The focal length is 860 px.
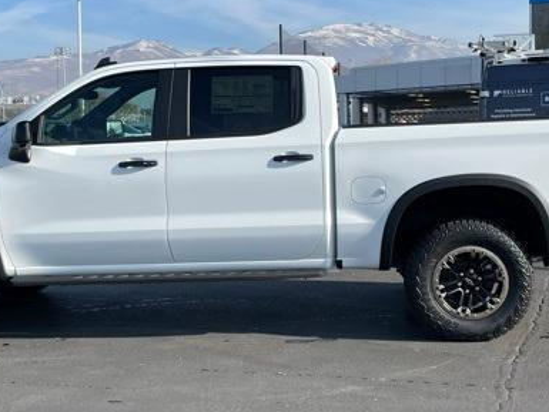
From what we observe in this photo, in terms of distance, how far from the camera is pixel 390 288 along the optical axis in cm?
828

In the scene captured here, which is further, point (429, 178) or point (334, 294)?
point (334, 294)

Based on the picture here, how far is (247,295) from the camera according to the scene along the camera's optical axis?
8054 millimetres

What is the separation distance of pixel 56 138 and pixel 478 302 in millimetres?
3279

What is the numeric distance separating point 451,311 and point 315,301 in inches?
72.5

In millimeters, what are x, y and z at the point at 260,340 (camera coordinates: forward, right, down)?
(6477, -108, 1012)

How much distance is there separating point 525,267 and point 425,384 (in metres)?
1.31

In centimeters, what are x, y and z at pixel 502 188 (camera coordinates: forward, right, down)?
(607, 161, -12)

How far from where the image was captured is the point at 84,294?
27.1 ft

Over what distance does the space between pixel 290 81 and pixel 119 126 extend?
1291 mm

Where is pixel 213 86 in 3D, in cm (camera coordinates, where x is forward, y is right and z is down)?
(625, -45, -88)

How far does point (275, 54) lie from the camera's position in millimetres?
6457

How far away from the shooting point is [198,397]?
5.17 meters

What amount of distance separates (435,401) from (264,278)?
166 cm

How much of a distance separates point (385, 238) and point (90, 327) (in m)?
2.57

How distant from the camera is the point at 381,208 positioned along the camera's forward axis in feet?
19.9

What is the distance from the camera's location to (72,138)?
244 inches

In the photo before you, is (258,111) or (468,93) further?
(468,93)

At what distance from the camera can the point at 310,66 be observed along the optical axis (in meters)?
6.26

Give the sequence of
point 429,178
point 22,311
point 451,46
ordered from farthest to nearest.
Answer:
point 451,46, point 22,311, point 429,178

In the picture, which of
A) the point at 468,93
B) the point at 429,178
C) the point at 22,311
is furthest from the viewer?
the point at 468,93

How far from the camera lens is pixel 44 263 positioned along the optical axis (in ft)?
20.5

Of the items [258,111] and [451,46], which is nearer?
[258,111]
